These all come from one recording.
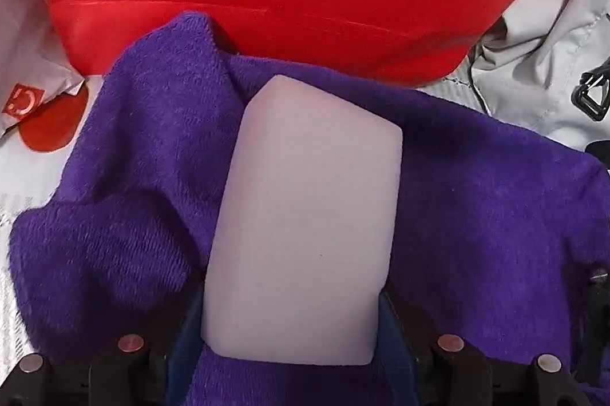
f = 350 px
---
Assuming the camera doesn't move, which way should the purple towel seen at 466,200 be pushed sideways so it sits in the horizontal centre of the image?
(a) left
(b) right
(a)
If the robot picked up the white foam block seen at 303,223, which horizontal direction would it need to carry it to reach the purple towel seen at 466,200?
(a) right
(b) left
(a)
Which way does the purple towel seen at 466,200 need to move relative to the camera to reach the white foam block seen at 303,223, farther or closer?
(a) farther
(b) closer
(b)
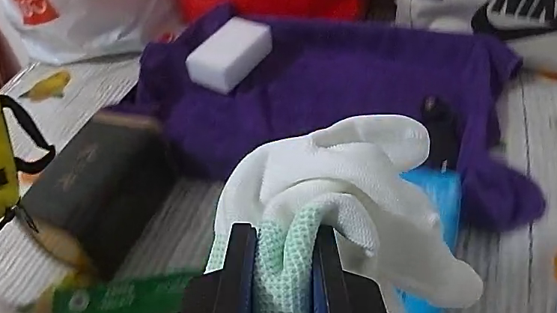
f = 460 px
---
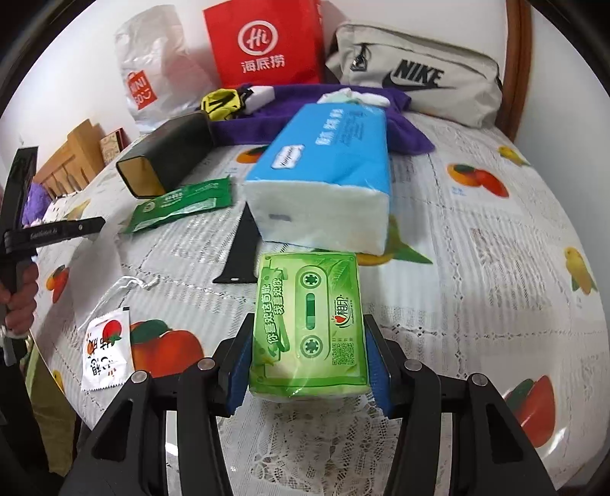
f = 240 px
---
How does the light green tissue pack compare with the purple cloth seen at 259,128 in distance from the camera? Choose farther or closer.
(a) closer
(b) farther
(a)
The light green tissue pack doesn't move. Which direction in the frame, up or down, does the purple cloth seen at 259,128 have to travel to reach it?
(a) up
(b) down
(b)
